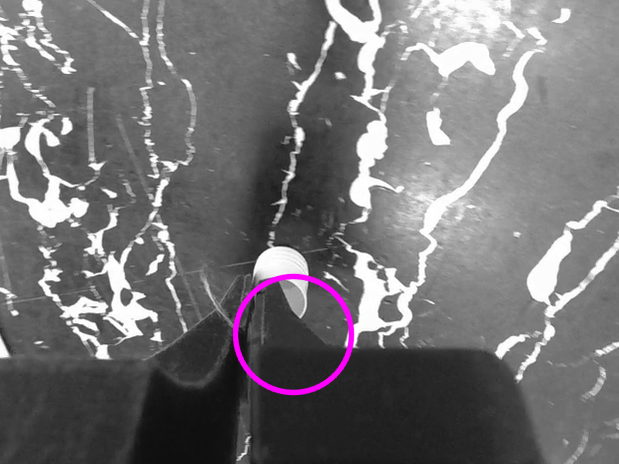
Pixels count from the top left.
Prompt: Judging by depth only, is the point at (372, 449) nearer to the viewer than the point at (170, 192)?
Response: Yes

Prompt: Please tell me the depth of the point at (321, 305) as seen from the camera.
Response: Approx. 16.7 cm

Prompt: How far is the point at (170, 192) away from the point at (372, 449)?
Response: Approx. 13.6 cm

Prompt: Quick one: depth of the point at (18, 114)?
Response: Approx. 14.2 cm

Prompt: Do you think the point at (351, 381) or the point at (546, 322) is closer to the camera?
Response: The point at (351, 381)

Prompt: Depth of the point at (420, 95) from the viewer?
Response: Approx. 13.0 cm

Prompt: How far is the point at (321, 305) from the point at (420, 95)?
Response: Approx. 8.2 cm

